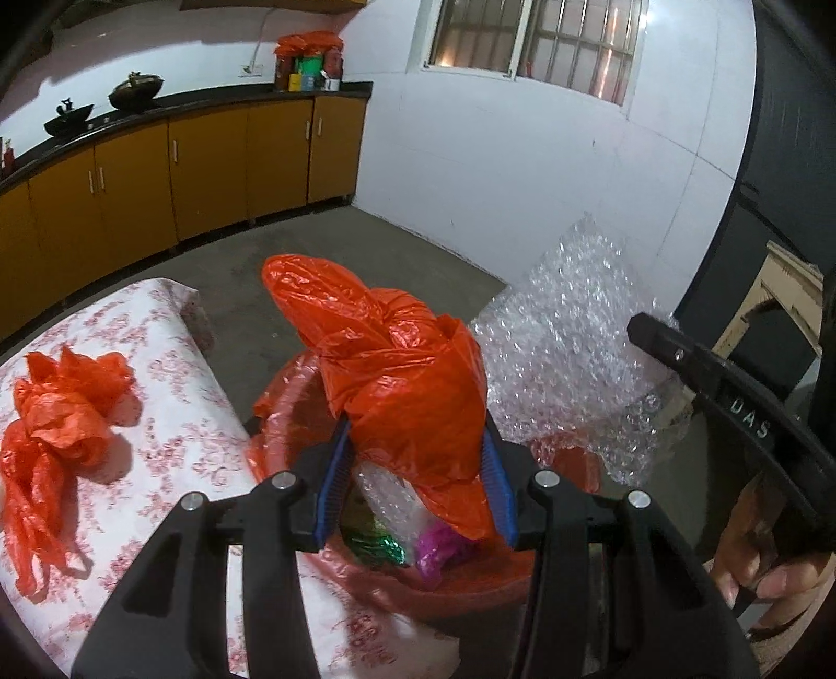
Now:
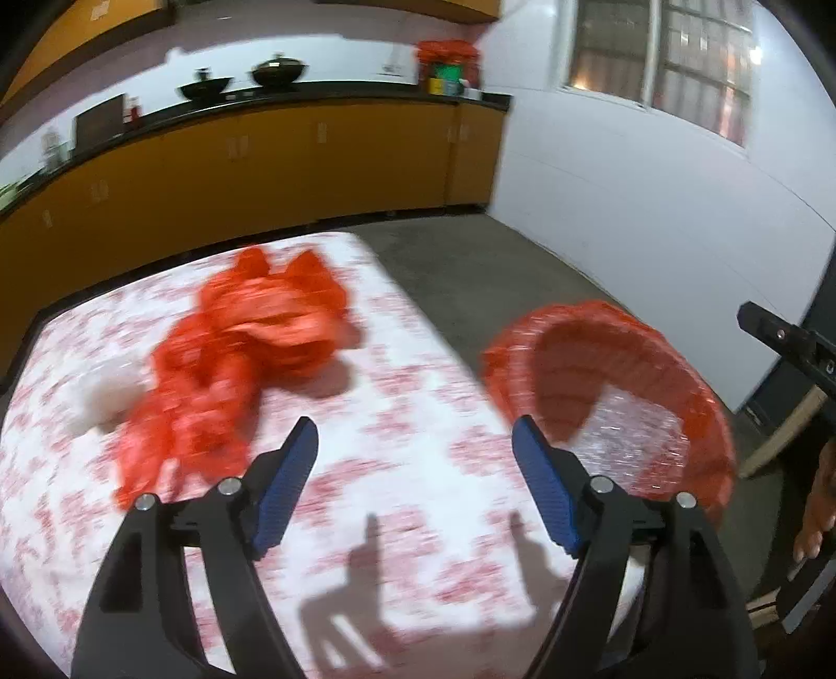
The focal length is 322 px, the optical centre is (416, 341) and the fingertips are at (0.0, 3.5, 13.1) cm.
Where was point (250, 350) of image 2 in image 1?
[50, 450]
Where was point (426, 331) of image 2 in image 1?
[194, 394]
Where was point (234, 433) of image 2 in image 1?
[51, 530]
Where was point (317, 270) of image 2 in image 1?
[78, 362]
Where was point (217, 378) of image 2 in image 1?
[34, 481]
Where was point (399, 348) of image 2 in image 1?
[168, 420]
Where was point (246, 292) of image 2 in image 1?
[33, 399]
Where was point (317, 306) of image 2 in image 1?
[78, 403]
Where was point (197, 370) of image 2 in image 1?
[17, 479]
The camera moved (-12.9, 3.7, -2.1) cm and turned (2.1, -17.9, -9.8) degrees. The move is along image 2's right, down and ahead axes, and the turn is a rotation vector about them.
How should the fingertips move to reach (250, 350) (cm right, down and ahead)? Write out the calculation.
Same point in image 1: (50, 450)
Lens distortion: too large to triangulate
Estimated depth ~ 20.3 cm
Right of the camera ~ -11.6 cm
Down from the camera ~ 0.6 cm
From the fingertips = (right, down, depth) - fingertips = (-11.6, 0.6, 20.3) - (0.0, 3.5, 13.1) = (-11.6, -2.9, 7.2) cm
Between the fingers? no
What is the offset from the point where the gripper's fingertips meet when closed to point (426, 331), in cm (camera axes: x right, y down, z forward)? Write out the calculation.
Same point in image 1: (194, 394)
Lens distortion: too large to triangulate
Estimated depth ~ 29.8 cm
Right of the camera = (x - centre x) * depth / focal length = (426 - 416) * 29.8 / 322 = 0.9 cm
Down from the camera = (y - centre y) * depth / focal length = (331 - 341) * 29.8 / 322 = -0.9 cm
From the fingertips = (right, down, depth) - fingertips = (0.9, -0.9, 29.8) - (0.0, 3.5, 13.1) = (0.9, -4.4, 16.7) cm
Between the fingers? no
